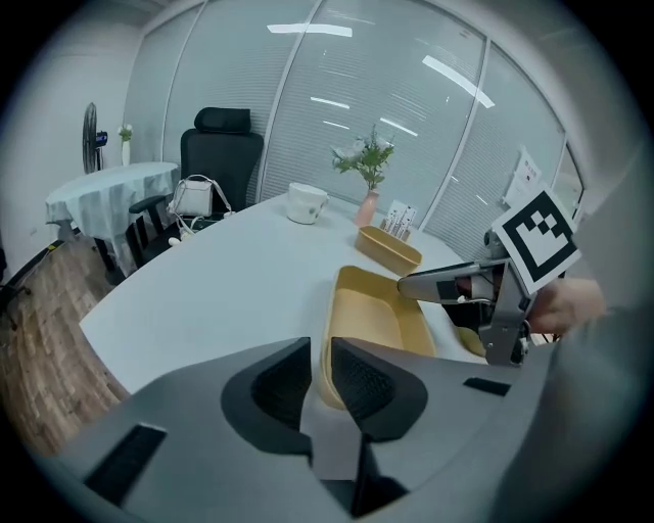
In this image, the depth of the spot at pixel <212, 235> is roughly 24.2 cm.
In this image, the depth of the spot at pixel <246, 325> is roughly 14.3 cm.
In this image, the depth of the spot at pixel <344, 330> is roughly 16.6 cm.
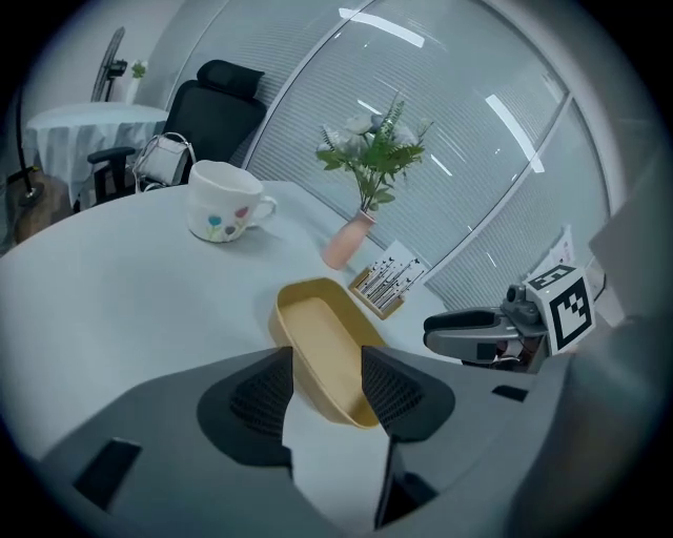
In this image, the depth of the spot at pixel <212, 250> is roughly 18.5 cm.
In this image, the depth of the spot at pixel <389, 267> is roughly 30.0 cm.
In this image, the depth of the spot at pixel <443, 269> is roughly 71.9 cm.
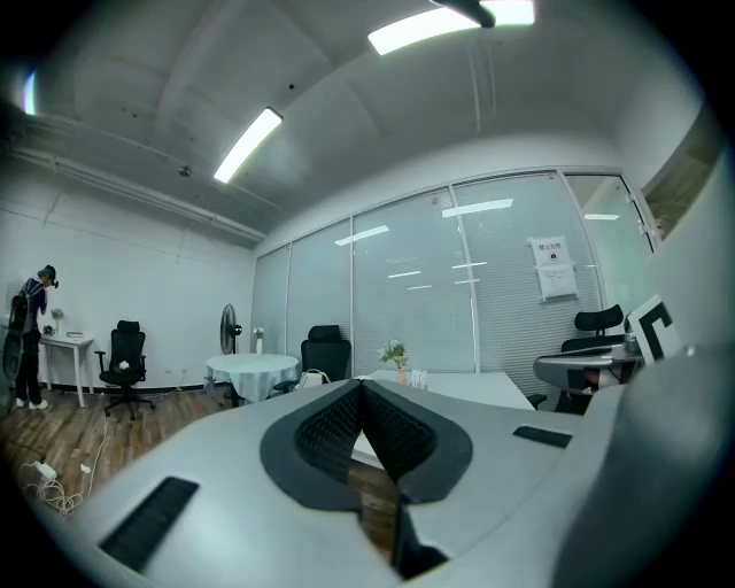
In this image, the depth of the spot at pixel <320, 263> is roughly 206.6 cm.
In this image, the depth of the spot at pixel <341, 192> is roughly 209.3 cm.
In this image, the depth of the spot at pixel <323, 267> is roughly 203.8 cm.
